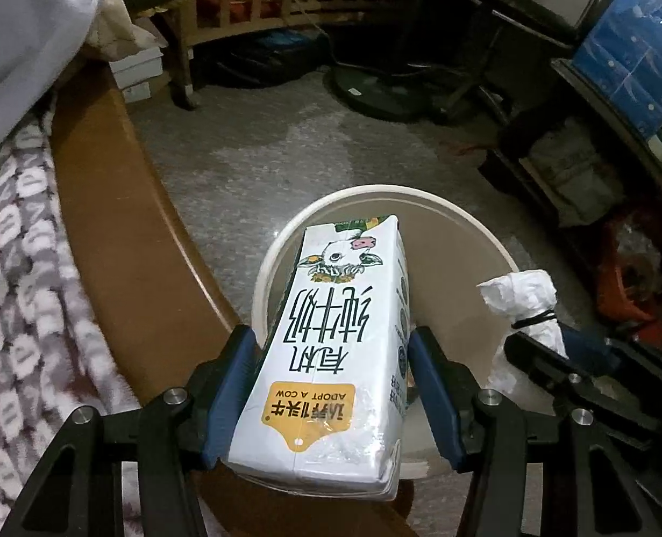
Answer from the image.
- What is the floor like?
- The floor is grey and looks worn, with a mottled surface.
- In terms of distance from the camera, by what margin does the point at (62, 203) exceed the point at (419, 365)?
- ~2.3 inches
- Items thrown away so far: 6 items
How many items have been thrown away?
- 6 items.
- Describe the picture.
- A black gripper with blue pads holds a white carton with a cartoon cow on it over an open round bin, in a dim, cluttered room.
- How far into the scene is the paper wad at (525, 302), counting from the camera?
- ~6.0 inches
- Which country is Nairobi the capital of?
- Nairobi is the capital of Kenya.
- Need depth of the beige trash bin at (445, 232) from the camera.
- ~13.3 inches
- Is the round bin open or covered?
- The round bin is open at the top.
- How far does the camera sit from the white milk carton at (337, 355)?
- ~3.9 inches
